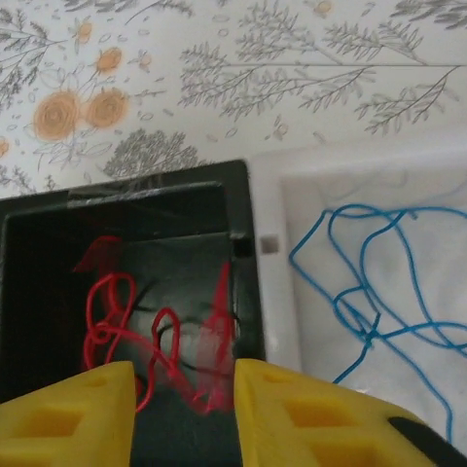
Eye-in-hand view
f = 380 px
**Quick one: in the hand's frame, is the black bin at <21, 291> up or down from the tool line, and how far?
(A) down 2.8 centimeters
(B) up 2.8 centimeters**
A

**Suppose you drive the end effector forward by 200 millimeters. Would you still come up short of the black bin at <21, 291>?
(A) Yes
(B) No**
B

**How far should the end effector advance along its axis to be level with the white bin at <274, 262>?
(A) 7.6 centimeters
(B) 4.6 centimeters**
B

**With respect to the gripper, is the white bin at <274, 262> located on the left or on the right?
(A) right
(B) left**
A

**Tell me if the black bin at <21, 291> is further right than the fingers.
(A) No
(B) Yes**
A

